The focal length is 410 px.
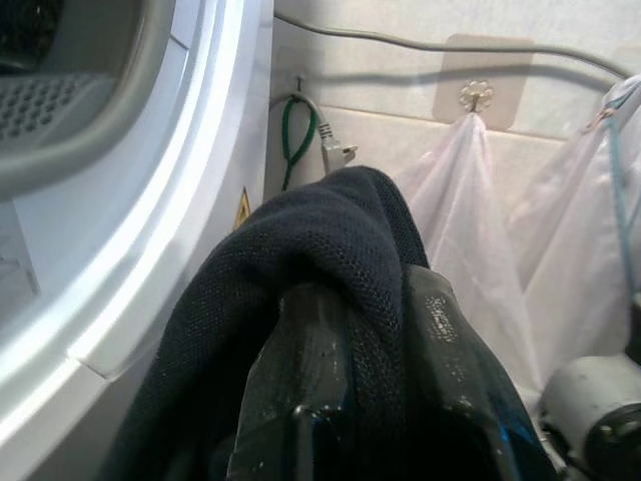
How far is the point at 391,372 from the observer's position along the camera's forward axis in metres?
0.066

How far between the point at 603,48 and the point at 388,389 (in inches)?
21.75

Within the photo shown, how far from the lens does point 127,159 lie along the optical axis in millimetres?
223

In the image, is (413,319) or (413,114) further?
(413,114)

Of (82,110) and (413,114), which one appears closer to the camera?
(82,110)

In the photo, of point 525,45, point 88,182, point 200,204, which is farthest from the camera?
point 525,45

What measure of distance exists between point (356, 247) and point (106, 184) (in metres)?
0.184

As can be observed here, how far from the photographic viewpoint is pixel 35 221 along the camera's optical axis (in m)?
0.180

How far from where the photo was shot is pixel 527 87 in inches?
19.39

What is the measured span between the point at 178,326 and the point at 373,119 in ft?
1.690

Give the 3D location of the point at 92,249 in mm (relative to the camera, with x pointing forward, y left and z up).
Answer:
(207, 117, -5)

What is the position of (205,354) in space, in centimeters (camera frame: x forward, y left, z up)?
(9.0, 2.5, -2.6)

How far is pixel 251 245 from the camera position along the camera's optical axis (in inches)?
3.34

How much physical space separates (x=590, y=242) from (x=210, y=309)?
16.78 inches

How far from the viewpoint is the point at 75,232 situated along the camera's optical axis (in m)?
0.198

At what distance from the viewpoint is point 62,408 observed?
0.178 m

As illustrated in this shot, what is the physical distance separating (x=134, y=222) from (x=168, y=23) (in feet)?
0.385

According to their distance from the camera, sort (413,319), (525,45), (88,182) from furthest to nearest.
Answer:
(525,45) > (88,182) > (413,319)

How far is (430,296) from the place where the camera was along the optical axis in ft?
0.238

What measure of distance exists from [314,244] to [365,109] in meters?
0.521

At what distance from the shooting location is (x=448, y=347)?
6.2 centimetres

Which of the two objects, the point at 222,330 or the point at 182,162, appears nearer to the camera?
the point at 222,330

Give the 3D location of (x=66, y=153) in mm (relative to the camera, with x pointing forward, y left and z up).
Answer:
(184, 116, 39)
